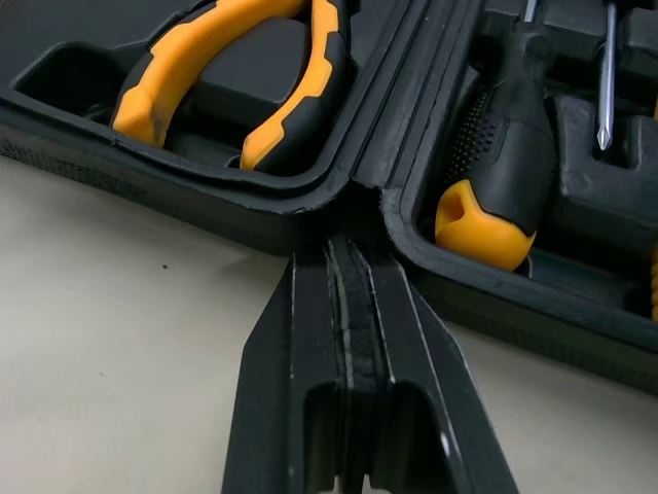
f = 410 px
depth at the spot at pixel (152, 248)	0.11 m
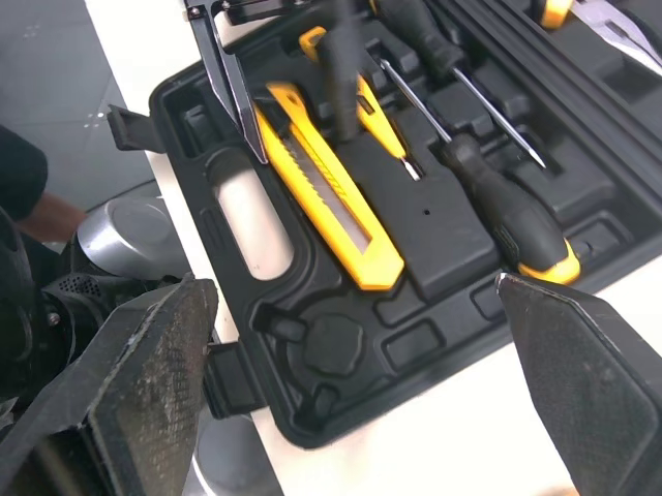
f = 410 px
depth at the spot at pixel (461, 349)	0.18 m
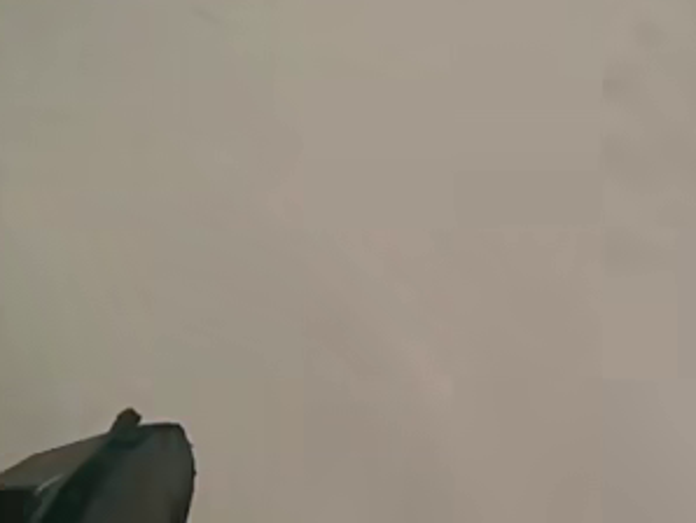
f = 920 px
depth at the spot at pixel (657, 127)	0.21 m
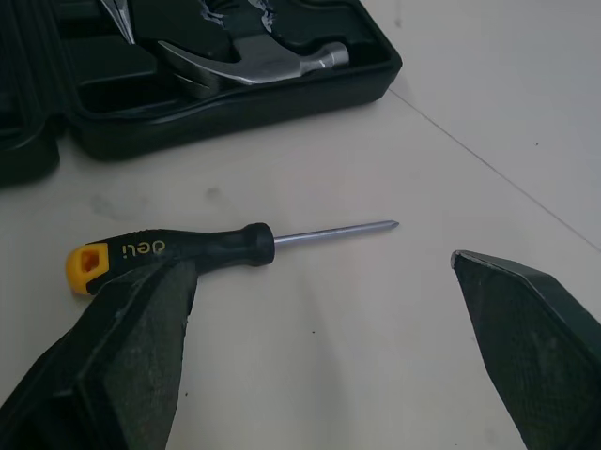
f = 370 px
depth at the spot at pixel (143, 210)	0.18 m
